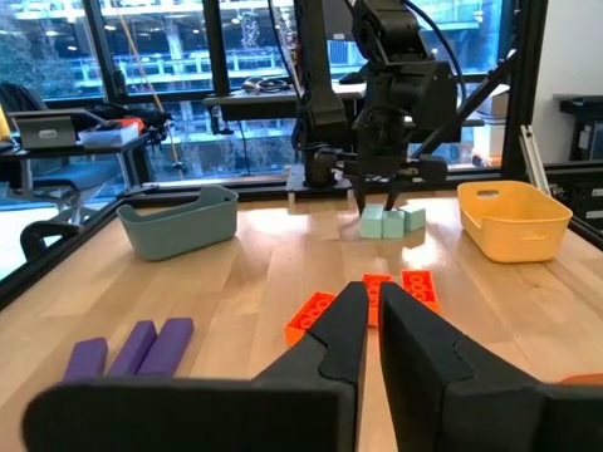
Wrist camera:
> I'd like the distance from the camera to pixel (357,254). Answer in inches. Reply in plain English.
Roughly 21.0 inches from the viewpoint.
> In this image, is pixel (489,344) over 6 inches away from the camera?
Yes
> camera distance: pixel (119,143) less than pixel (455,283)?
No
> what is distance of pixel (32,215) to the camera
Answer in inches. Reply in plain English.
Depth: 133.2 inches.
> For my depth test, please say which of pixel (86,128) and pixel (135,308) is the farther object. Reply in plain English.
Pixel (86,128), it's more distant.
> how far is it pixel (32,215) to pixel (489,344)
Answer in inches. Reply in plain English.
Estimated: 149.9 inches.
